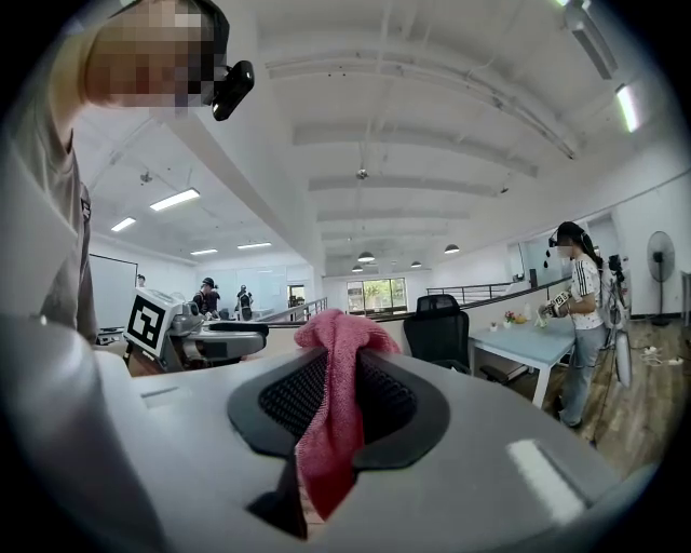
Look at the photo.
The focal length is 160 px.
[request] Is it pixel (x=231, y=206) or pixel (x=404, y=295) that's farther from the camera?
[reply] pixel (x=404, y=295)
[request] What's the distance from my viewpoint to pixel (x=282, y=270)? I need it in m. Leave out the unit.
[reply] 5.49
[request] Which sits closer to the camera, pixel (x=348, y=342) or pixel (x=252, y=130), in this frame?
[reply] pixel (x=348, y=342)
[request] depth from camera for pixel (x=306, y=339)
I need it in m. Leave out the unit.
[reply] 0.11
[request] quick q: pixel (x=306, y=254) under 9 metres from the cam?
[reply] yes
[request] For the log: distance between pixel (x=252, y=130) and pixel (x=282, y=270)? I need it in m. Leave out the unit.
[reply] 4.78
